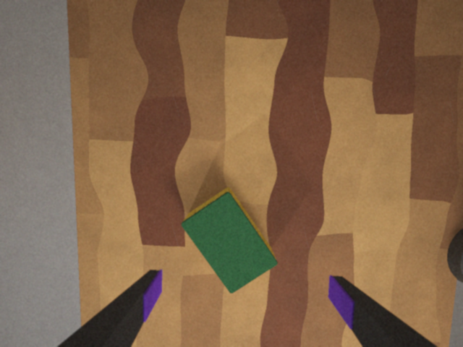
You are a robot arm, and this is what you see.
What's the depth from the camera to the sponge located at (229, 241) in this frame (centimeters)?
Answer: 24.0 cm or so.
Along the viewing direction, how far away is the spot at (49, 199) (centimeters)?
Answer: That's 107.8 cm.
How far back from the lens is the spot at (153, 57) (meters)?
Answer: That's 0.259 m.
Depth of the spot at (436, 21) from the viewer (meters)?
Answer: I'd say 0.257 m.
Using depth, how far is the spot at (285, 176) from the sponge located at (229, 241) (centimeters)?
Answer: I get 10.7 cm.
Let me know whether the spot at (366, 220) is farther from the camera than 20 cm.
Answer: yes
